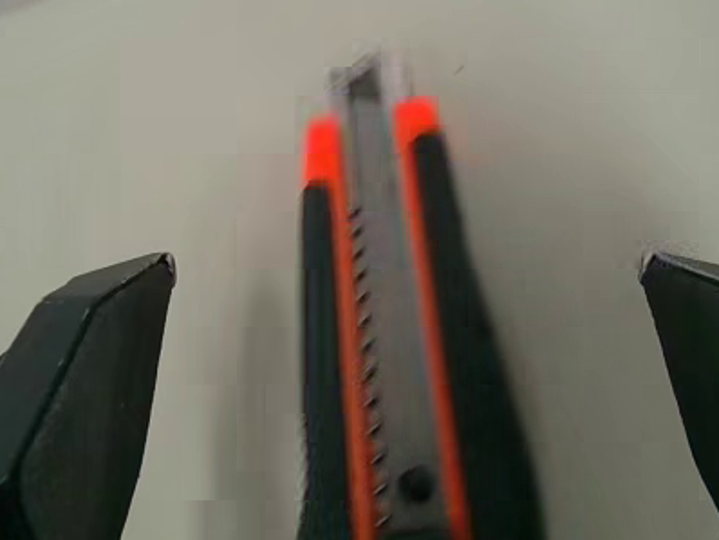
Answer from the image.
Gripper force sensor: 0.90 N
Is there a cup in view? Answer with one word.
No

If I'm looking through this camera, how far away is pixel (87, 389)?
Close to 7.0 cm.

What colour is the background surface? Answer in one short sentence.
The surface is a light greyish white.

Work out how far pixel (24, 360) is from the camera's viewpoint.
6.8 cm from the camera.

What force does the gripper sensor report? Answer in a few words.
0.90 N

For this image, determine the depth of the knife at (389, 403).
Roughly 10.6 cm from the viewpoint.

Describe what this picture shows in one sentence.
A utility knife lies on a plain surface between the two jaws of a gripper.

